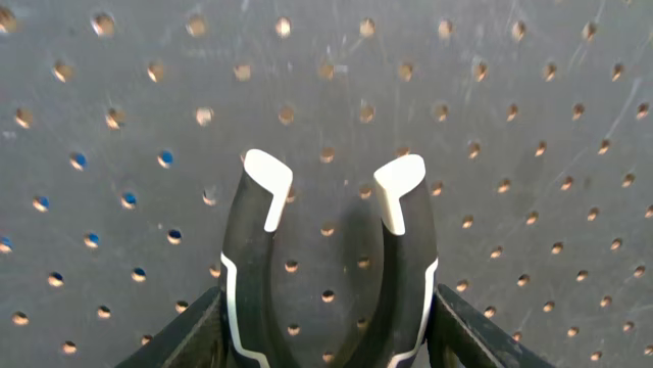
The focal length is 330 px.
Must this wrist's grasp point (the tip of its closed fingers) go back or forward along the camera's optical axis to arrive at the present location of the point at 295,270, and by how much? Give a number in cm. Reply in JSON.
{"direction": "forward", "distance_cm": 2.3}

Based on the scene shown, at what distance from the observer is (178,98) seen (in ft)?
0.340

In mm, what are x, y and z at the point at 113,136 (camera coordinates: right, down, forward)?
(-65, -15, 104)

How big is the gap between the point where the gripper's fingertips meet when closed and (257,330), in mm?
21

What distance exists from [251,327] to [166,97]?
7.3 cm

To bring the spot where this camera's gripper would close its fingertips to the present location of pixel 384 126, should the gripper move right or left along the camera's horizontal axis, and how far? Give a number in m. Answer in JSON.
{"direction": "right", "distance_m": 0.022}

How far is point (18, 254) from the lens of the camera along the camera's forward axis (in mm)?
107

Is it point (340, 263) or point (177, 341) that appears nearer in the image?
point (177, 341)

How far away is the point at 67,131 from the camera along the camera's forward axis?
0.102 meters

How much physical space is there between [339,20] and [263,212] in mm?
67

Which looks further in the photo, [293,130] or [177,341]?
[293,130]

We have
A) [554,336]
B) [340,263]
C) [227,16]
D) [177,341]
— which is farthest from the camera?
[554,336]

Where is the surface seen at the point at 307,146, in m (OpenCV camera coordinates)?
(-0.004, -0.013, 0.111)

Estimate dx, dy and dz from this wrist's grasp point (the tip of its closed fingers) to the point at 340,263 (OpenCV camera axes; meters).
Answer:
(0.008, -0.007, 0.025)

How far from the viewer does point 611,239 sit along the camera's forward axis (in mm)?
135

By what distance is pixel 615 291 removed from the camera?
141 millimetres

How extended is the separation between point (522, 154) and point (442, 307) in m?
0.073

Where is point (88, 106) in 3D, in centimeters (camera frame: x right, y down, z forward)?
(-7.1, -2.4, 10.1)

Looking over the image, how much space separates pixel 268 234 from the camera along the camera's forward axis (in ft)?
0.263

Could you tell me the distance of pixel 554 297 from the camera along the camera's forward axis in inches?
5.42

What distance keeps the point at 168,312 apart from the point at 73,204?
0.048m

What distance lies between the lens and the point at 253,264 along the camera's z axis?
0.263 ft

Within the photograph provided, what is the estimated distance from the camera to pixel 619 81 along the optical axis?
0.121 metres

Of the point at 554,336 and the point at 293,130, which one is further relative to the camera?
the point at 554,336

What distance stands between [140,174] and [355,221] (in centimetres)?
7.4

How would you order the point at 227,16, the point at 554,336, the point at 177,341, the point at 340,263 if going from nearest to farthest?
1. the point at 177,341
2. the point at 227,16
3. the point at 340,263
4. the point at 554,336
